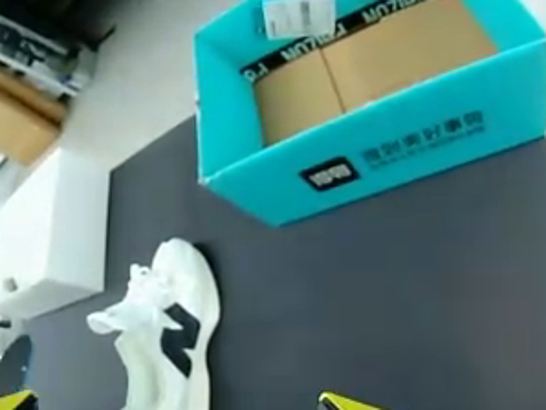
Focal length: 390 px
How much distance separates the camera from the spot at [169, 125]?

2143 mm

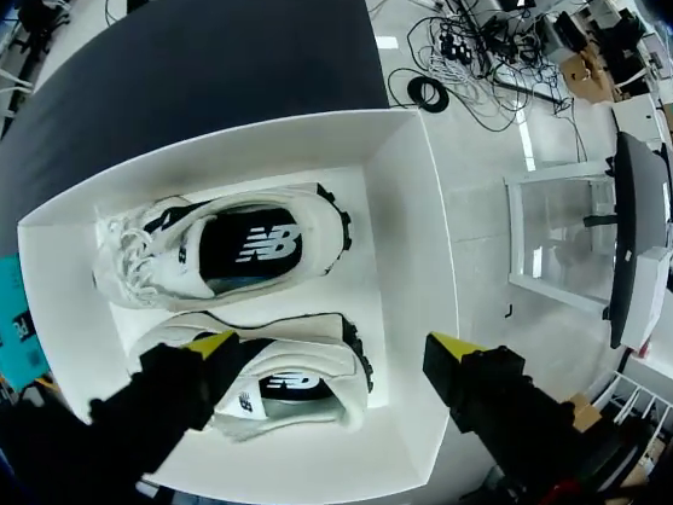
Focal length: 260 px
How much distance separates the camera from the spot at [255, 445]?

234 mm

